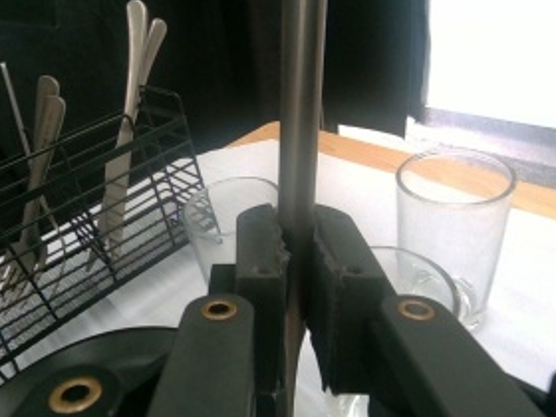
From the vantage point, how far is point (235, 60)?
4.655 ft

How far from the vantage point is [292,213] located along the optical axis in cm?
9.0

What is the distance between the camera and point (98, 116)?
1116 millimetres

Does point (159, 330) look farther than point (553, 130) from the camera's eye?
No

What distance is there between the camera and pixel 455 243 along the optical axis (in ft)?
0.784

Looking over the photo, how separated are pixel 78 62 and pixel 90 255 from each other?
0.857 meters

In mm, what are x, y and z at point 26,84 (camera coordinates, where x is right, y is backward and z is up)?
(-595, -989, 295)

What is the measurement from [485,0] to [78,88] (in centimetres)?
141.3

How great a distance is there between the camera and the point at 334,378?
3.15 inches

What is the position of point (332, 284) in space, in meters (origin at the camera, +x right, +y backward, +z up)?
(0.010, -0.077, -0.014)

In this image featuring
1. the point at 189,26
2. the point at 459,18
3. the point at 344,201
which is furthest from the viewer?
the point at 459,18

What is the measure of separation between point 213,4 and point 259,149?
0.903 m

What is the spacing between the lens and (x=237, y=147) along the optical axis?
575mm

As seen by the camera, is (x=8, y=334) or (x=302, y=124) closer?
(x=302, y=124)

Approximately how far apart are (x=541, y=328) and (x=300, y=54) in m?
0.282

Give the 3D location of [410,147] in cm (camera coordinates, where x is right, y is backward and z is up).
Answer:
(53.9, -181.0, 24.8)

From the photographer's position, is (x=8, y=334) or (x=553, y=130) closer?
(x=8, y=334)

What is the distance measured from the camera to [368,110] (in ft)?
5.184

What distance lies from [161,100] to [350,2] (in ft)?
2.246

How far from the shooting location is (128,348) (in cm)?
27.6

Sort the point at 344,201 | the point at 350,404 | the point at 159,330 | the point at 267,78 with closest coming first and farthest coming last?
the point at 350,404
the point at 159,330
the point at 344,201
the point at 267,78

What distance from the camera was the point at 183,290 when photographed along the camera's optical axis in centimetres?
35.9

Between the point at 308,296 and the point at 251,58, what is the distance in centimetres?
146.7
